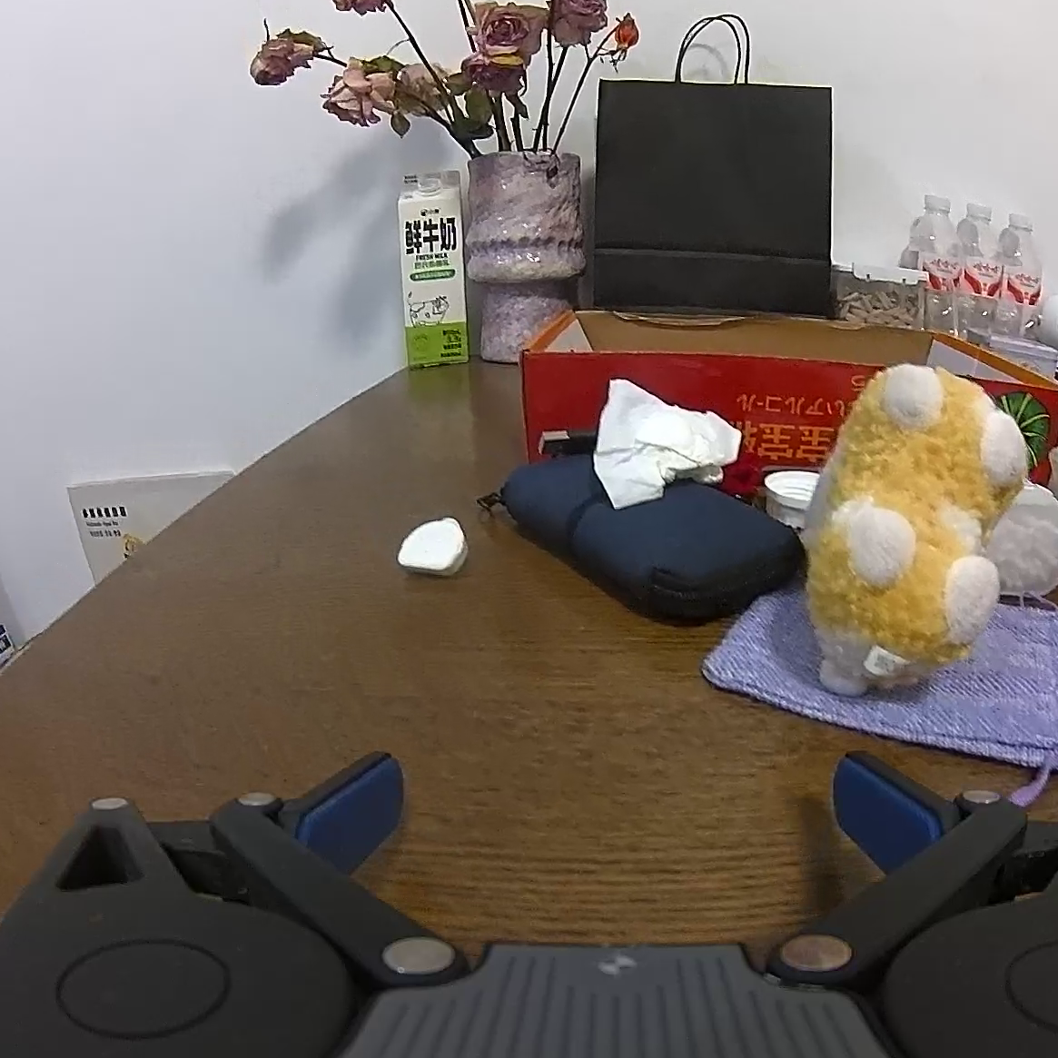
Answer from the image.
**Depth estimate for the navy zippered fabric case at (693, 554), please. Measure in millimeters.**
238 millimeters

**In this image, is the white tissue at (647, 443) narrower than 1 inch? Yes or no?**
no

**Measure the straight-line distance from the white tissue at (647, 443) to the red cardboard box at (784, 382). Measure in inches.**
4.6 inches

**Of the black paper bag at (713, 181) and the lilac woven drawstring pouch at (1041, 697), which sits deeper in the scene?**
the black paper bag

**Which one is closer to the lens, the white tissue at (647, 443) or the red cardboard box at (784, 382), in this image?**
the white tissue

